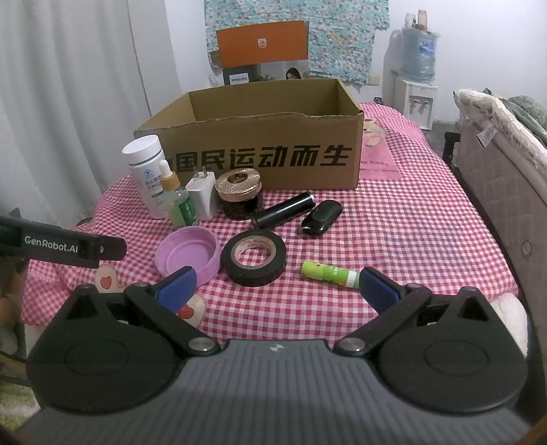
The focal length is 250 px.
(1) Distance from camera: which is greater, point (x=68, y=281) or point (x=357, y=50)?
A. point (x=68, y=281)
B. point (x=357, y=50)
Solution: B
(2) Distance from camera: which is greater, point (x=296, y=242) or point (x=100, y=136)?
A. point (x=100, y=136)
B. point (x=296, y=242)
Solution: A
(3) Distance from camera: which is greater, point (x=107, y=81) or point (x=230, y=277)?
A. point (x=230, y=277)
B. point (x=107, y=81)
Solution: B
